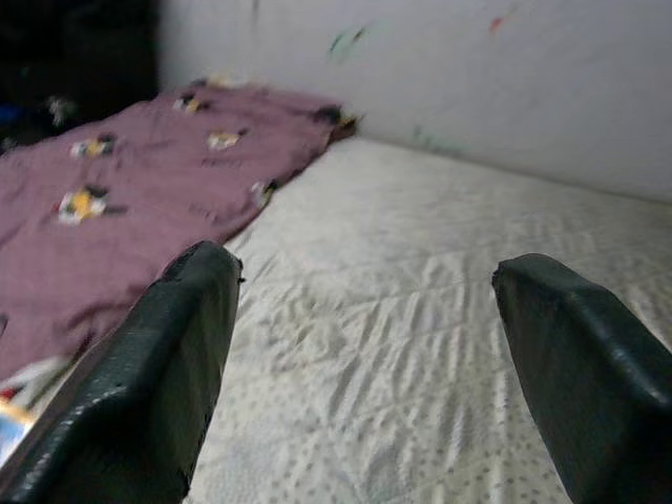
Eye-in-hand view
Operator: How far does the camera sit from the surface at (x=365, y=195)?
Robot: 99.8 cm
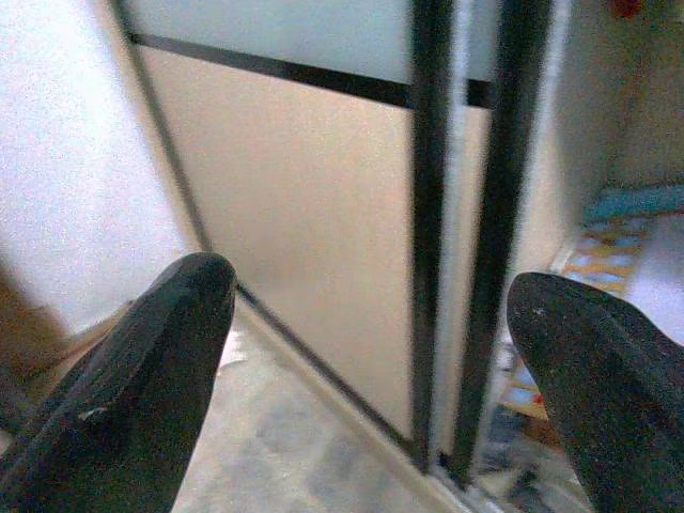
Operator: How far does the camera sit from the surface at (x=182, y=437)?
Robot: 7.4 cm
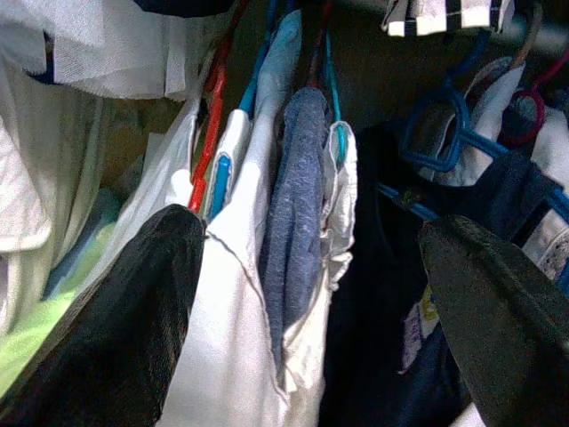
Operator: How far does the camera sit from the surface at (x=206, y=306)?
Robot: 17.0 cm
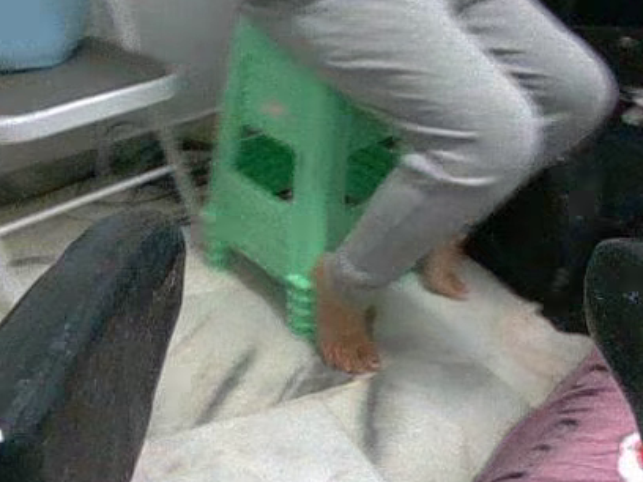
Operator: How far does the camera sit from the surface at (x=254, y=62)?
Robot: 101.1 cm
